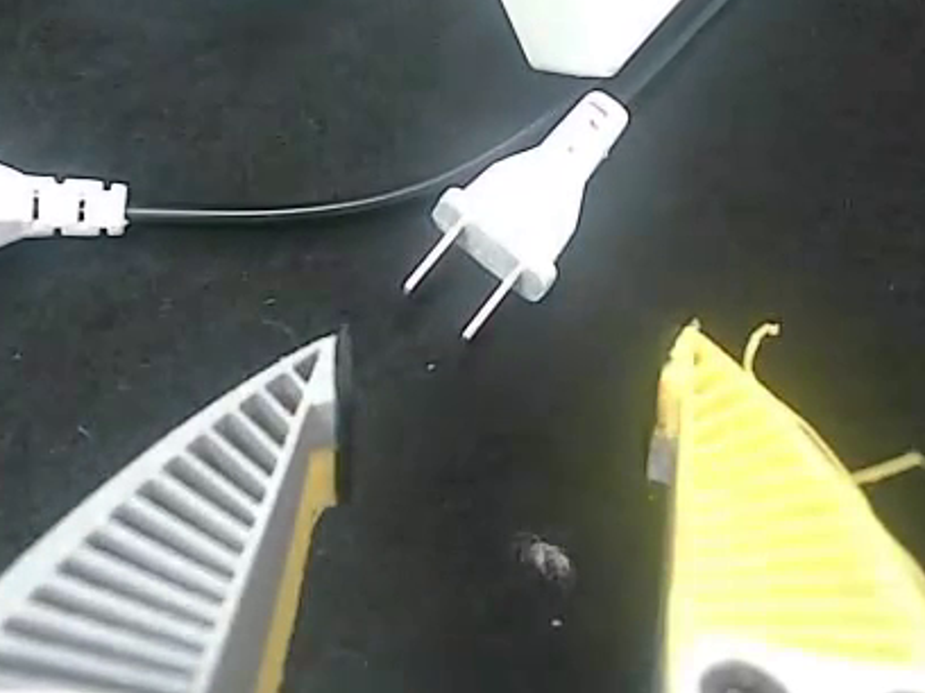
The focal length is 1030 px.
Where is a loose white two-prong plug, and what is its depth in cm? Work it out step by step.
Pixel: (522, 220)
Edges: (467, 184), (573, 232)
Span in the image = √((573 − 467)² + (232 − 184)²) = 116 px
Physical span ≈ 2.0 cm
Depth = focal length × physical span ÷ span in the image = 1030 × 2.0 ÷ 116 = 17.8 cm
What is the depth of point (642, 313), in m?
0.19
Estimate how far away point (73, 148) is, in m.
0.18
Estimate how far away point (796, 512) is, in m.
0.10
